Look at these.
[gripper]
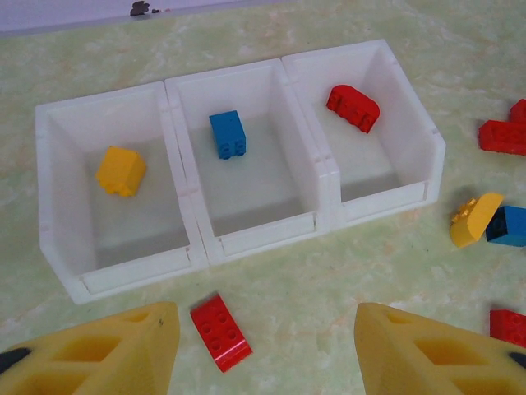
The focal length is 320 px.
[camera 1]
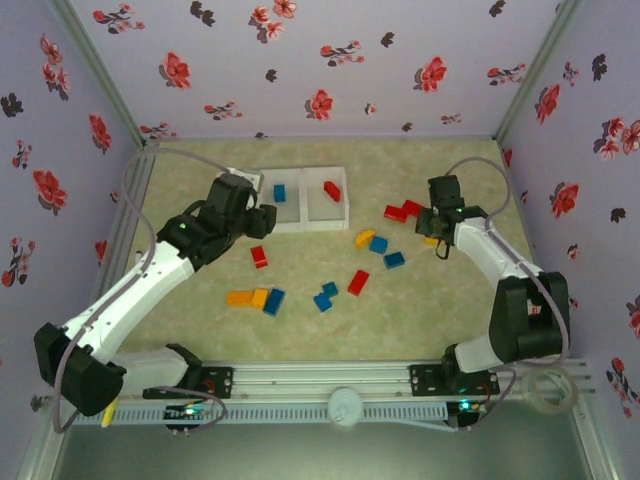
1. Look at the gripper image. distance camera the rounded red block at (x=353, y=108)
Its depth is about 376 mm.
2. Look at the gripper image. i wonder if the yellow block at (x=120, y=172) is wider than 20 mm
yes
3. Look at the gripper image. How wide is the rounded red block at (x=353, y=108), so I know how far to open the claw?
About 34 mm.
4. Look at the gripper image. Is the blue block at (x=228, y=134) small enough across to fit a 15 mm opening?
no
